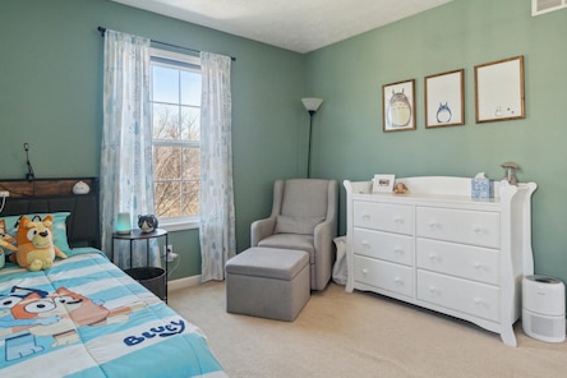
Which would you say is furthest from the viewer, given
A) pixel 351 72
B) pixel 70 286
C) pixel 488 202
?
pixel 351 72

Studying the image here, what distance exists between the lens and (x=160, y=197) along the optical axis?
331 centimetres

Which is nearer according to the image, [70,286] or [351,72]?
[70,286]

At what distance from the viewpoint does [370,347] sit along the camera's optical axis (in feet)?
7.35

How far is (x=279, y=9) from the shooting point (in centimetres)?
298

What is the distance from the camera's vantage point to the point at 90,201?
8.79ft

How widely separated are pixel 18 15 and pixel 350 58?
2.98 m

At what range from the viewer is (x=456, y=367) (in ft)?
6.67

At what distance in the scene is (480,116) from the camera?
2.75 meters

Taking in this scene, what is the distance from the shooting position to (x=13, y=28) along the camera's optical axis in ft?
7.94

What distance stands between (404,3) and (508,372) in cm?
281

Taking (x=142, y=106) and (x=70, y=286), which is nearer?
(x=70, y=286)

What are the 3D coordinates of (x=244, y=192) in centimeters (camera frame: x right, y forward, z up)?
(-43, 376, -3)

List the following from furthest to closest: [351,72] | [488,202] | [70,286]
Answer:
[351,72] > [488,202] > [70,286]

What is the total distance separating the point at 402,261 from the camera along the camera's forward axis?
2811 millimetres

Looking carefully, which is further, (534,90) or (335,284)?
(335,284)

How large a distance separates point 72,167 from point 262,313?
6.23 ft

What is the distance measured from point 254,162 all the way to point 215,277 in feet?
4.23

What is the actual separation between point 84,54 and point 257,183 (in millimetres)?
2035

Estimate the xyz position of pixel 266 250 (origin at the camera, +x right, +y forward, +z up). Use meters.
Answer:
(-0.15, 2.95, -0.52)

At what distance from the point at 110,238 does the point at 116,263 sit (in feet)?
0.72

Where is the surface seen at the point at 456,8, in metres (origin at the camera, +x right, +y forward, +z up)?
(1.48, 2.82, 1.55)

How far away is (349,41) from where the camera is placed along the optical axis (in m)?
3.68
